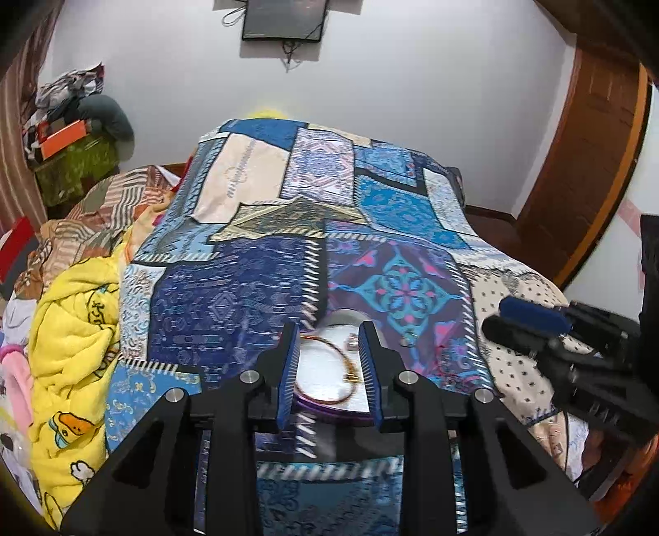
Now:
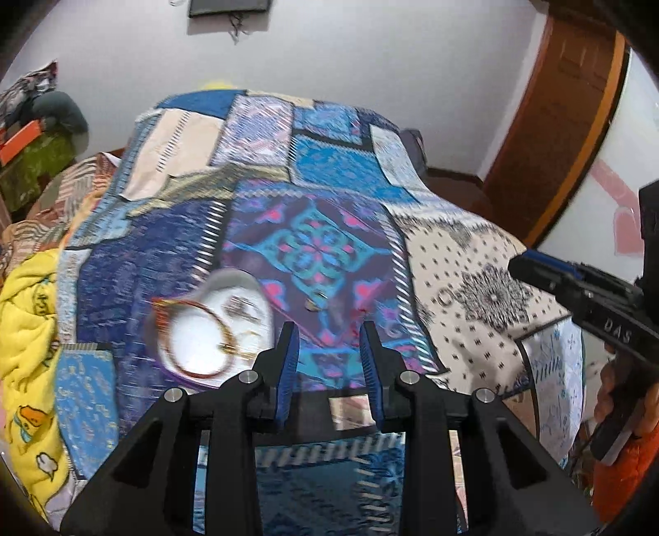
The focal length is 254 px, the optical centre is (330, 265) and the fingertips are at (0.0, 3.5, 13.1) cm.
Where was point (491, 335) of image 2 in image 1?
[534, 368]
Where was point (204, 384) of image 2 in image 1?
[330, 408]
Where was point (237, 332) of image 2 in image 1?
[358, 364]
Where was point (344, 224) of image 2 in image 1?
[424, 271]
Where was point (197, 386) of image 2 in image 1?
[326, 411]
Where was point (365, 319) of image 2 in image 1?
[443, 354]
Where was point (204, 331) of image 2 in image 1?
[328, 363]
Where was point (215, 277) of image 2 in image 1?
[331, 316]
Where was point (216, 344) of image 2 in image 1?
[341, 374]
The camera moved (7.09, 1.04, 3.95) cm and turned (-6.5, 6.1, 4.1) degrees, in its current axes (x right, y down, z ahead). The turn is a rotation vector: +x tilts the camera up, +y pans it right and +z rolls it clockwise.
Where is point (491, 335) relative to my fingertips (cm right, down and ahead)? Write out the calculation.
In image 1: (534, 368)
Lens distortion: too large to triangulate
Estimated depth ≈ 22.3 cm
Right of the camera ≈ 17.1 cm
Down from the camera ≈ 7.4 cm
Offset = (right, down, depth) - fingertips = (17.1, 7.4, 22.3) - (0.0, 3.5, 13.1) = (17.1, 3.9, 9.2) cm
Is that point where the fingertips would close? no
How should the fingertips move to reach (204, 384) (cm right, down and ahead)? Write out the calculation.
In image 1: (330, 408)
Lens distortion: too large to triangulate
Estimated depth ≈ 13.7 cm
Right of the camera ≈ -8.2 cm
Down from the camera ≈ 7.7 cm
Offset = (right, down, depth) - fingertips = (-8.2, 7.7, 13.7) - (0.0, 3.5, 13.1) = (-8.2, 4.2, 0.6) cm
Is that point where the fingertips would close? no
